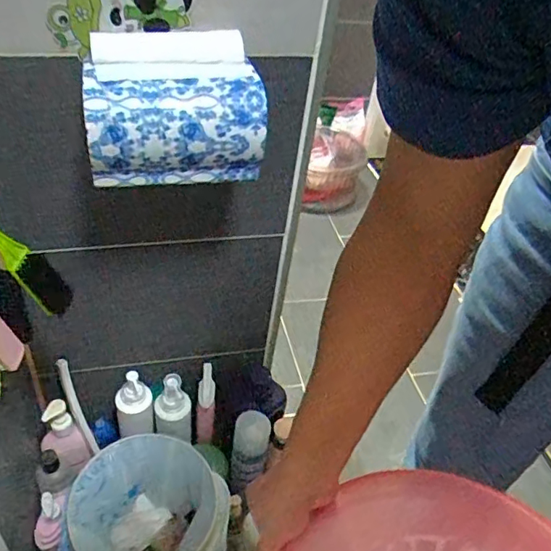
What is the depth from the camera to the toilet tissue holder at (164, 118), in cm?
61.3
